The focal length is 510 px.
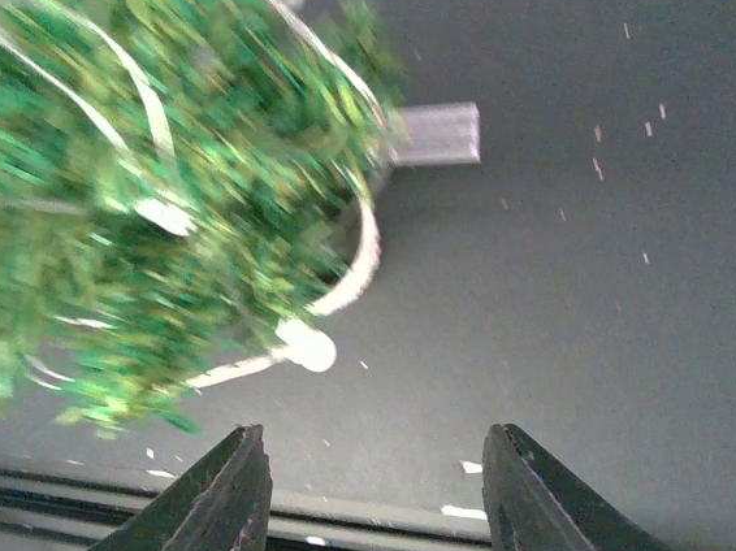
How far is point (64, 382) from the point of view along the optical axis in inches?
16.07

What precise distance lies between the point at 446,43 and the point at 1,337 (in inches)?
12.89

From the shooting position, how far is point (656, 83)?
32.6cm

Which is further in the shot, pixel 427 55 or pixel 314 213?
pixel 427 55

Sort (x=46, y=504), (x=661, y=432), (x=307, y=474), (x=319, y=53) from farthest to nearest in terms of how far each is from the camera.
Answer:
(x=46, y=504) > (x=307, y=474) > (x=661, y=432) > (x=319, y=53)

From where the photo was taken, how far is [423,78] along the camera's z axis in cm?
36.3

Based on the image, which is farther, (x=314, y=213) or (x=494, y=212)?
(x=494, y=212)

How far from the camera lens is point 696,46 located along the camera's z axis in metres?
0.32

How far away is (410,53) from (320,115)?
255mm

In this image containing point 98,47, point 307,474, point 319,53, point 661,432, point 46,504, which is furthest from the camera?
point 46,504

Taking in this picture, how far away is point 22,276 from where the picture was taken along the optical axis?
141 mm

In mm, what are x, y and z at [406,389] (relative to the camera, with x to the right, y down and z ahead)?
(26, 77, 344)

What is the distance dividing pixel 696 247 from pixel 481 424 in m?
0.17

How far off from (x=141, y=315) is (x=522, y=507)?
0.396ft

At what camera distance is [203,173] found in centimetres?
13.0

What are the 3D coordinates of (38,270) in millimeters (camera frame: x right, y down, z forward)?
(-94, -1, 142)

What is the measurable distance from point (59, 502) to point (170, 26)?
17.10 inches

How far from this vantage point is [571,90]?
0.34 metres

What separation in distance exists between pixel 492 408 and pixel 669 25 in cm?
27.3

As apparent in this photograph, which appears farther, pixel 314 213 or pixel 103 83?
pixel 314 213

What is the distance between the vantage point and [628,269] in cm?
31.9

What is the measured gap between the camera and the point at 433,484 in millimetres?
334

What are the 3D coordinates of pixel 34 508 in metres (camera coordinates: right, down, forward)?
(-0.274, 0.192, 0.411)
